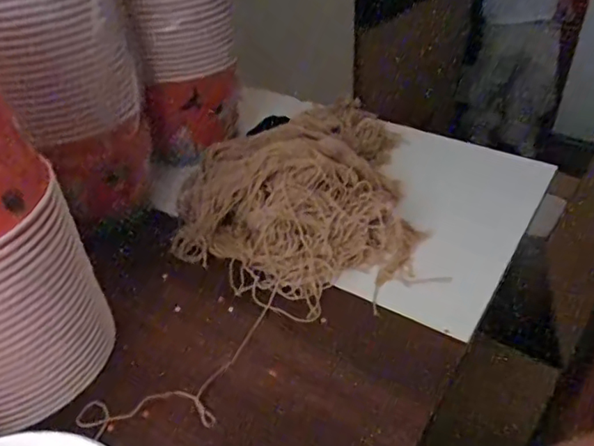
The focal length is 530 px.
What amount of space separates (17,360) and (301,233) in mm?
277

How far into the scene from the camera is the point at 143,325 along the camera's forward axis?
0.53m

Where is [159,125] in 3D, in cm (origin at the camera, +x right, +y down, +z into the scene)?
(-16.4, -11.6, 63.6)

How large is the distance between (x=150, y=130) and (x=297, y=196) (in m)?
0.20

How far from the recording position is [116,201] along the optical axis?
61.8 cm

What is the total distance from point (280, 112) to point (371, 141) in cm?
15.5

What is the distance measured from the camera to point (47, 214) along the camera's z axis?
41.5 centimetres

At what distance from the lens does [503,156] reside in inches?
28.91

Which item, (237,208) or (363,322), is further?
(237,208)

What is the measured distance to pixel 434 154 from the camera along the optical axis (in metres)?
0.77

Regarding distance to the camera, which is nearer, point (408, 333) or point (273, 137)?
point (408, 333)

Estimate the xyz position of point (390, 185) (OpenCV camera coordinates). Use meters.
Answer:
(0.119, -0.047, 0.664)

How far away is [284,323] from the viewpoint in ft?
1.70

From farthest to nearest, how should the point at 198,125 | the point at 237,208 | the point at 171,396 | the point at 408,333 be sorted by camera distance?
the point at 198,125
the point at 237,208
the point at 408,333
the point at 171,396

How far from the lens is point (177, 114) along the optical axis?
0.65 meters

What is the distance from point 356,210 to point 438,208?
0.669 feet

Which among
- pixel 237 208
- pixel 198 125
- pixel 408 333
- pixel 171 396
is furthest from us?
pixel 198 125

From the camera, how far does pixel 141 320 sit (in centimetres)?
53.4

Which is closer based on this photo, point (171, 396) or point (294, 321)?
point (171, 396)

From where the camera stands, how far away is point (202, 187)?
0.60 meters

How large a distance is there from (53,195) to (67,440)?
0.666 ft

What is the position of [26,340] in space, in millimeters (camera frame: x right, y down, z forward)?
(-223, 97, 444)

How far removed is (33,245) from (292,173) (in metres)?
0.25
